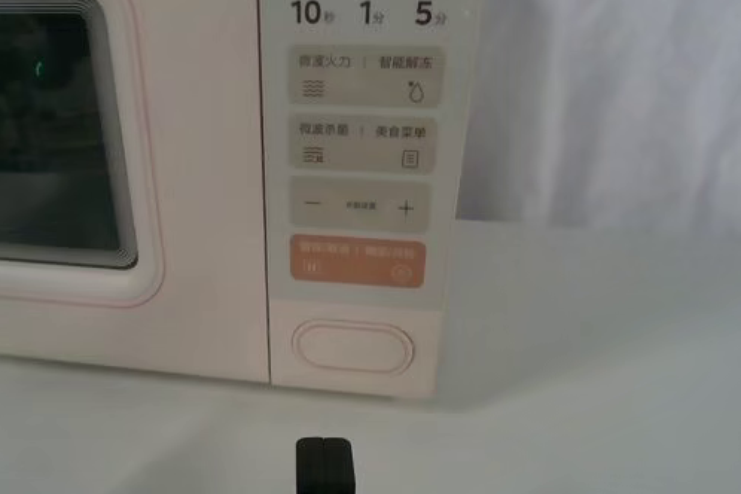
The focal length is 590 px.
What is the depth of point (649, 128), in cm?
52.1
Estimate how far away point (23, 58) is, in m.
0.244
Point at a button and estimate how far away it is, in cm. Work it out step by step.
Location: (326, 344)
Opposite edges: (293, 342), (415, 351)
Apparent size = √((415 − 293)² + (351 − 342)²) = 122 px
True size ≈ 5.7 cm
Depth = focal length × true size / apparent size = 590 × 5.7 / 122 = 27.6 cm
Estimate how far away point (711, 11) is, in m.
0.475
